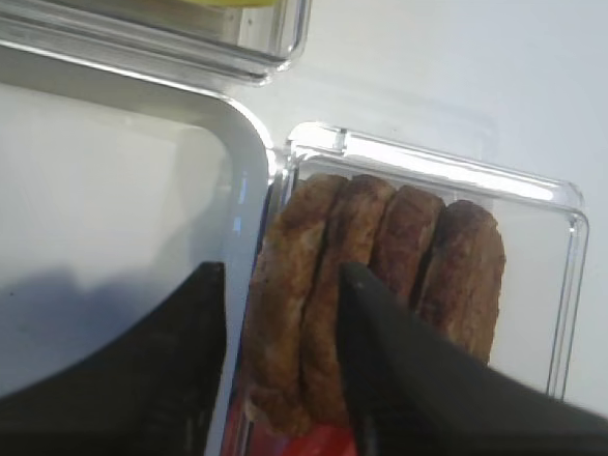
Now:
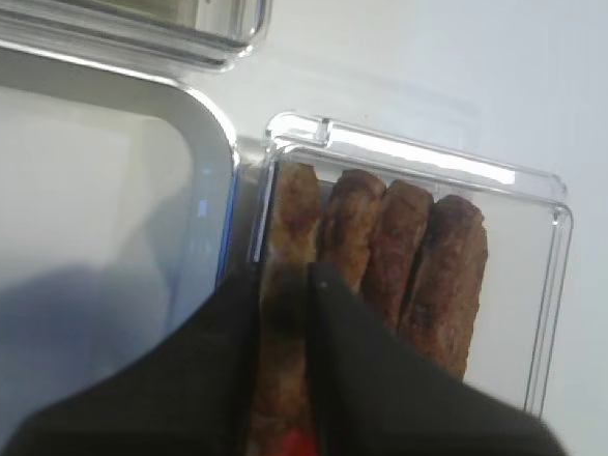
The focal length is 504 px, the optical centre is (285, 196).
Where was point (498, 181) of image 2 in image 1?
[512, 188]
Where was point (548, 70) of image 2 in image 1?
[565, 83]
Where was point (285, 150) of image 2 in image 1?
[304, 158]
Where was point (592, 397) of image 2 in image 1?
out of view
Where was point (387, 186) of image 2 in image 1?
[397, 190]
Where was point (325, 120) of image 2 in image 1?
[343, 130]
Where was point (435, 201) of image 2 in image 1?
[446, 205]
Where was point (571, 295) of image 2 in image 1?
[594, 305]
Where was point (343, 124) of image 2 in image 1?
[360, 134]
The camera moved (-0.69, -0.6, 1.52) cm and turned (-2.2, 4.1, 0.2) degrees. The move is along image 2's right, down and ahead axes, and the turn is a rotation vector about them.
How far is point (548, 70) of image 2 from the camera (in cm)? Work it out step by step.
In image 1: (565, 83)
Lens distortion: small
Corrected for the turn = (565, 83) rotated by (2.2, -4.1, -0.2) degrees = (521, 66)
Parallax in x = 521 − 548 = -27 px
Pixels from centre = 521 − 285 = 236 px
Depth = (focal length × move right − pixels from centre × move ahead) ÷ parallax = (504 × (-0.69) − 236 × 1.52) ÷ (-27) = (-347.76 − 358.72) ÷ (-27) = -706.48 ÷ (-27) = 26.2 cm
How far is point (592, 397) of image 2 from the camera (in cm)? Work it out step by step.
In image 1: out of view, so can't triangulate
Estimated depth ≈ 29.6 cm
